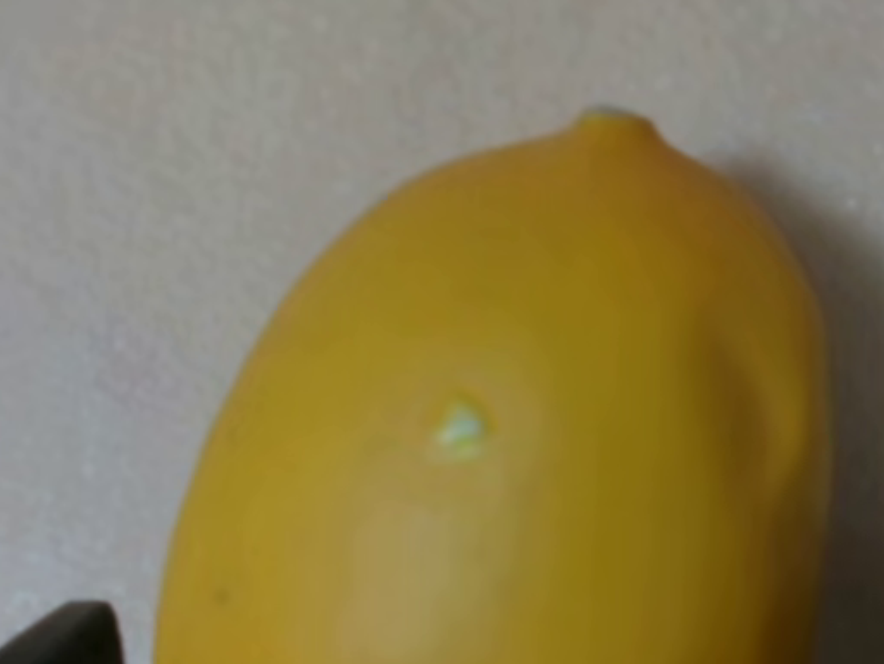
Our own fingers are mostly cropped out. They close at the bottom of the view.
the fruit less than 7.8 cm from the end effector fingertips yes
